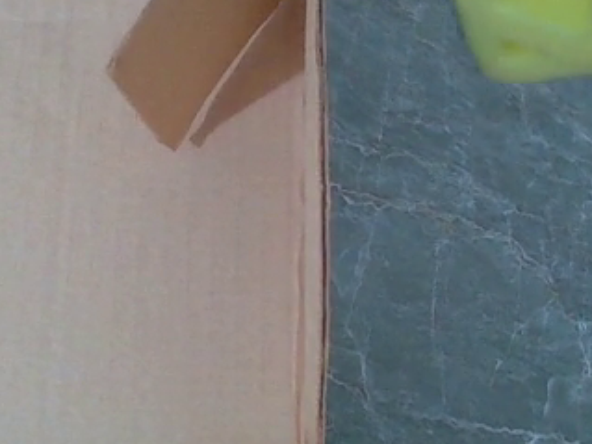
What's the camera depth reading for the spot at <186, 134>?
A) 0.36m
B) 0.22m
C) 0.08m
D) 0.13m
D)
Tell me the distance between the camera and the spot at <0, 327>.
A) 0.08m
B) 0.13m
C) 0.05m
B)
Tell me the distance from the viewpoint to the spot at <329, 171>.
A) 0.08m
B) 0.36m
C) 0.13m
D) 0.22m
D)
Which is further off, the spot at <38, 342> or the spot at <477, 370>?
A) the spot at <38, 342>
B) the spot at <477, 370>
B)
